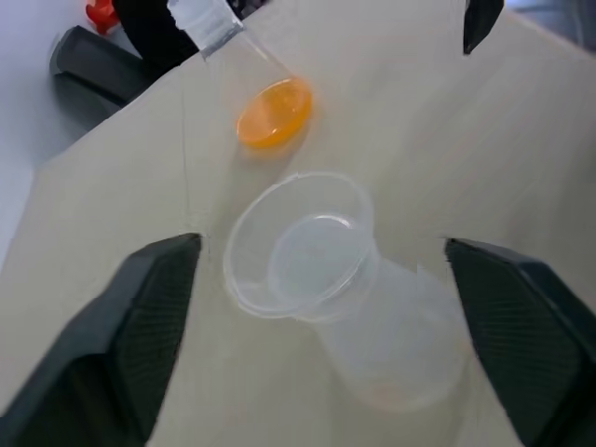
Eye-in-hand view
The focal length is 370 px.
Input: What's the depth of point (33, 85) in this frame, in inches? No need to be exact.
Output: 35 in
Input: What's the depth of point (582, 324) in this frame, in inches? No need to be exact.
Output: 2 in
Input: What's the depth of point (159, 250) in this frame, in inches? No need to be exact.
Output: 3 in
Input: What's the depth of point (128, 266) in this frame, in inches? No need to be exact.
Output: 3 in
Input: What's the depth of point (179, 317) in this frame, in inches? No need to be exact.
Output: 3 in
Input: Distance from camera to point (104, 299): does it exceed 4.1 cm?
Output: yes
